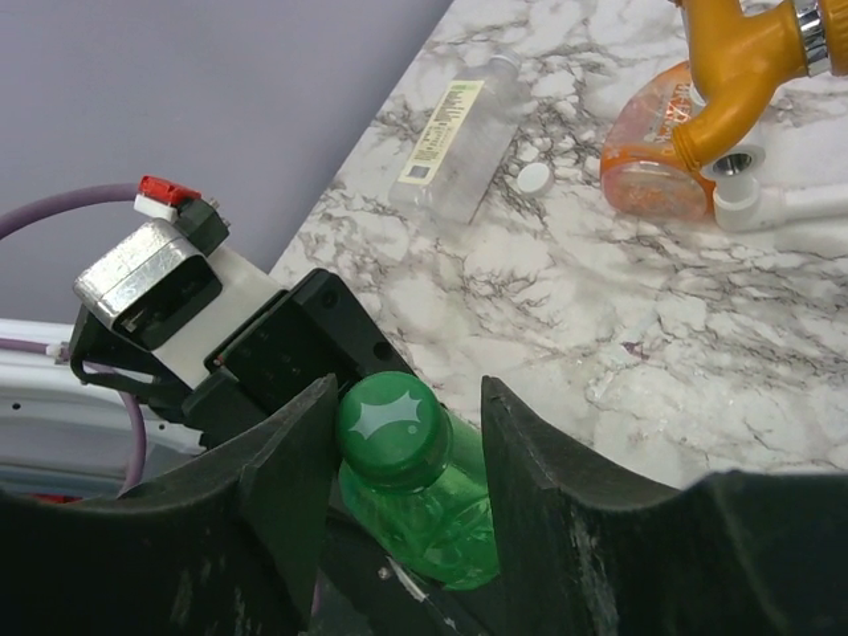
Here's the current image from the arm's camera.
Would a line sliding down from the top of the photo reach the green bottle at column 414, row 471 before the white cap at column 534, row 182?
No.
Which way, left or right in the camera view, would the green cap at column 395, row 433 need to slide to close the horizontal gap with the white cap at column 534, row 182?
Right.
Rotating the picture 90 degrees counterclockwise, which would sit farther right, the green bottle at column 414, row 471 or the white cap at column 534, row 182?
The green bottle.
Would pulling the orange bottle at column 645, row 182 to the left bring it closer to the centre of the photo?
Yes.
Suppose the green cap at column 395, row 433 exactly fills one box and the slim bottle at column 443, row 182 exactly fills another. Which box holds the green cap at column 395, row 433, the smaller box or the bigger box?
The smaller box.
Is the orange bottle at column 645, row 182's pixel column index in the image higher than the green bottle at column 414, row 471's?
Yes.
